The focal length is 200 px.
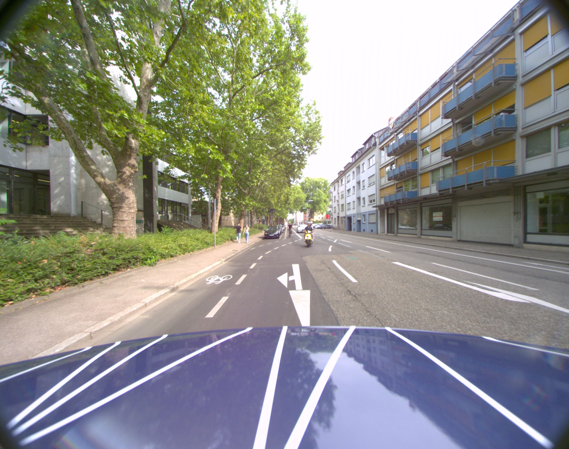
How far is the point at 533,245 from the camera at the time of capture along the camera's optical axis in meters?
10.2

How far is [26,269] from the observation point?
3.94 meters

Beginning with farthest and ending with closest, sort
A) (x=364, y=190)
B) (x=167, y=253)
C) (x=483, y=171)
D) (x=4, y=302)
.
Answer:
1. (x=364, y=190)
2. (x=483, y=171)
3. (x=167, y=253)
4. (x=4, y=302)

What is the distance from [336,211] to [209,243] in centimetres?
4199

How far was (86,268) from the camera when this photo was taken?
5042 mm

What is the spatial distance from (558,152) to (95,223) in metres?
26.1

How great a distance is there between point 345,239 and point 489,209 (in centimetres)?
1049

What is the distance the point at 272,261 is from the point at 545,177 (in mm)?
13190

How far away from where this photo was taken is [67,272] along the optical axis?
4559mm

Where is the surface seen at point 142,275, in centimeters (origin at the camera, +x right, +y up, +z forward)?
(-461, -156, 644)

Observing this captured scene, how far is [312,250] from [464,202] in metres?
11.7

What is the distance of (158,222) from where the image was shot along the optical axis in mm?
20877

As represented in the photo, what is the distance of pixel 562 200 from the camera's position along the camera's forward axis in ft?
48.3

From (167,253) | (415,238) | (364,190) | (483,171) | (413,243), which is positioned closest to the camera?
(167,253)

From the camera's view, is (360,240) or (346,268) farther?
(360,240)

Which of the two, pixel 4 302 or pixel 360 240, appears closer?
pixel 4 302

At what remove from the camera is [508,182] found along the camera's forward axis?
10.5m

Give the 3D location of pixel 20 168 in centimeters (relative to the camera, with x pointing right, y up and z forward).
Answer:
(-1762, 389, 1327)

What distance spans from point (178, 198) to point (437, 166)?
3410 centimetres

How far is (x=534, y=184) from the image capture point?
10.1 m

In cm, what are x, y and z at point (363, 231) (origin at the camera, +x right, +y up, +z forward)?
(1285, -71, 3279)

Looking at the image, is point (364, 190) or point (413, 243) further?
point (364, 190)

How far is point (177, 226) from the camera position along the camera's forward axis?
22414 mm
